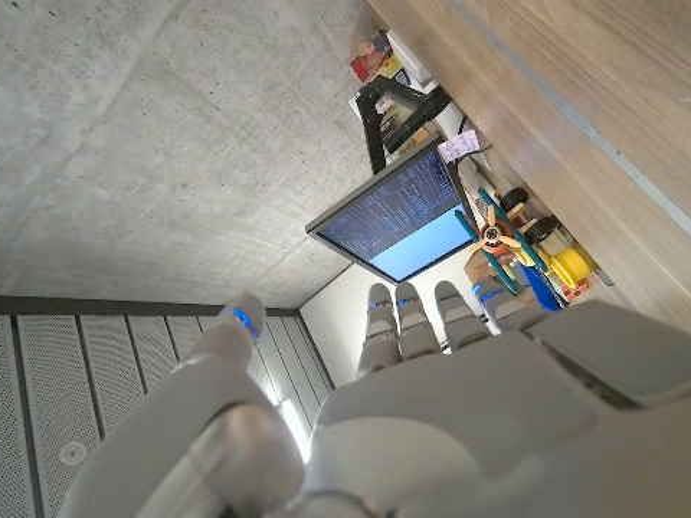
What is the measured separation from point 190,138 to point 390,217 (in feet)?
2.467

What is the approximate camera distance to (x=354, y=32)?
1120 mm

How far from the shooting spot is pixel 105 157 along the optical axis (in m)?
1.029

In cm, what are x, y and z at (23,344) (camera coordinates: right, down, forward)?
(-117.8, 29.1, 117.2)

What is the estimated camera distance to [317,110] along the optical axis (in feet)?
4.230

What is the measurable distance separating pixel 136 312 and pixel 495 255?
165.3 centimetres

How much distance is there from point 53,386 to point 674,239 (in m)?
1.696

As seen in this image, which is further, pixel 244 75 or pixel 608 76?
pixel 244 75

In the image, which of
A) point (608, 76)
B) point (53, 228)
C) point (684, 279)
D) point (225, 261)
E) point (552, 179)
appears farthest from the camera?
point (225, 261)

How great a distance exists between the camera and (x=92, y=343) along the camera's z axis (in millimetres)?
1358

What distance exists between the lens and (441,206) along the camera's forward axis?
35.33 inches

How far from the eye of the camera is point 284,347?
7.529 feet

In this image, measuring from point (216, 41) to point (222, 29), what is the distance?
0.033m

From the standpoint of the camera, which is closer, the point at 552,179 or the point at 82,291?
the point at 552,179

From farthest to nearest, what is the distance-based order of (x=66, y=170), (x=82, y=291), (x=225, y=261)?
(x=225, y=261), (x=82, y=291), (x=66, y=170)

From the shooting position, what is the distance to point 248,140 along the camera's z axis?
1236mm

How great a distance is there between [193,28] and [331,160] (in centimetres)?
75.5

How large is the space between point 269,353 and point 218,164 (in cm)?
129.0

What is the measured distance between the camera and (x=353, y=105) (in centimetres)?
110.0

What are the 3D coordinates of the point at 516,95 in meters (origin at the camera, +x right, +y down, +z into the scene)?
(0.217, -0.190, 0.412)

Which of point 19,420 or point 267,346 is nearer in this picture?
point 19,420

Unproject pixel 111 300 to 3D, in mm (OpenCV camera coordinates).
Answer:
(-1115, 183, 1530)

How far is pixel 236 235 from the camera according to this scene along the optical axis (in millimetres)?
1625
